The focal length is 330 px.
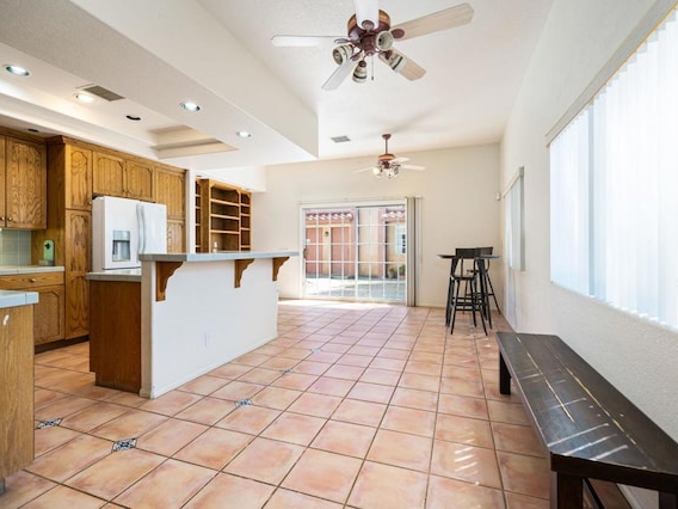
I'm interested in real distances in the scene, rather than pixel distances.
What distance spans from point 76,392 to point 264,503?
2.08 metres

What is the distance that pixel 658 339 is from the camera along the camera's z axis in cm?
121

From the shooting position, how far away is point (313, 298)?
7475mm

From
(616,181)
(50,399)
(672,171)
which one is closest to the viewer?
(672,171)

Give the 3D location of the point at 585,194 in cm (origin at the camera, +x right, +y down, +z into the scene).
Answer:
(143, -35, 192)

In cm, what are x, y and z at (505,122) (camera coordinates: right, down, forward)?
(245, -194, 491)

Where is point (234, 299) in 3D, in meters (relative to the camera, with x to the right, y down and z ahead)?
(-1.08, 0.46, 3.45)

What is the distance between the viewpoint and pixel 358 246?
7108mm

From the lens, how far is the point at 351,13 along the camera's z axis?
2.53 m

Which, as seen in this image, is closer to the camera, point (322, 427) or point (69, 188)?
point (322, 427)

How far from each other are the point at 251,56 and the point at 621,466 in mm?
3625

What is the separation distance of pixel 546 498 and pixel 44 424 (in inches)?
113

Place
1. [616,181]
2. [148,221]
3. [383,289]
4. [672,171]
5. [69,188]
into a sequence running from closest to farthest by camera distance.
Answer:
1. [672,171]
2. [616,181]
3. [69,188]
4. [148,221]
5. [383,289]

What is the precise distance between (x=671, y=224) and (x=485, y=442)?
1.43 meters

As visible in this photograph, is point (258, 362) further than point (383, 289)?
No

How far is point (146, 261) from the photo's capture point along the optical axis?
8.18ft

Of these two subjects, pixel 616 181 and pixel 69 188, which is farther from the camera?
pixel 69 188

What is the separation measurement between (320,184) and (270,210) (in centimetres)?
136

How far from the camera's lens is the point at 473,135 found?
552cm

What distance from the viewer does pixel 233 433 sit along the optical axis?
2033 millimetres

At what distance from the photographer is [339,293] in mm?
7430

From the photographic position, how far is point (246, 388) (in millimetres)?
2682

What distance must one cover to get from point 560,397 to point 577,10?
2.23 metres
